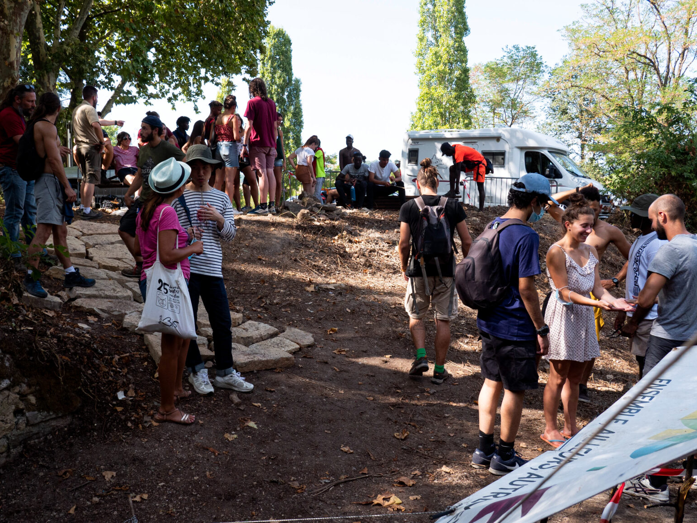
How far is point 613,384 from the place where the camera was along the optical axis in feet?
21.4

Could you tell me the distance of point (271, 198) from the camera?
1015 centimetres

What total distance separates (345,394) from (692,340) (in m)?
4.18

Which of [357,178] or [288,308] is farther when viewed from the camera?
[357,178]

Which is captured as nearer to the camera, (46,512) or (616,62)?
(46,512)

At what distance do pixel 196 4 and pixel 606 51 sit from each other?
66.1ft

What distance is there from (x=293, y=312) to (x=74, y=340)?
10.5ft

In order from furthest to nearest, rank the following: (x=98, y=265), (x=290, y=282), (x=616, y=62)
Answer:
1. (x=616, y=62)
2. (x=290, y=282)
3. (x=98, y=265)

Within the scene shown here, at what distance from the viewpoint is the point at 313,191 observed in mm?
12218

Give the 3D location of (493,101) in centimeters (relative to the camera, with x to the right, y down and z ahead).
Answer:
(1115, -1241, 4301)

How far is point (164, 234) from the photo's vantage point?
142 inches

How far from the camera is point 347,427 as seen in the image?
4454 mm

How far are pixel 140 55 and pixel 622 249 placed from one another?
11.5 m

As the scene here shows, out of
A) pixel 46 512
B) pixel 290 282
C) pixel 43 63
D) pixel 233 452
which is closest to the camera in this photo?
pixel 46 512

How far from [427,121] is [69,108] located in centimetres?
2556

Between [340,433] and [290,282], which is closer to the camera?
[340,433]

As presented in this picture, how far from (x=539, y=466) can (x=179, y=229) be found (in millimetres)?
2770

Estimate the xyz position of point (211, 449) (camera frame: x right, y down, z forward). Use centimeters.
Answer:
(-95, 130, 375)

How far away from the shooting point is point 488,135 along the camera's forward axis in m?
16.5

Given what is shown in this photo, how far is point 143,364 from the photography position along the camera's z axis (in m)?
4.54

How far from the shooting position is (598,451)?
5.21 feet

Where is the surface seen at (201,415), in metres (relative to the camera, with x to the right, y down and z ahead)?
(-1.13, 1.18, 4.13)

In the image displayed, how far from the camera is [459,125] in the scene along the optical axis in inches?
1451
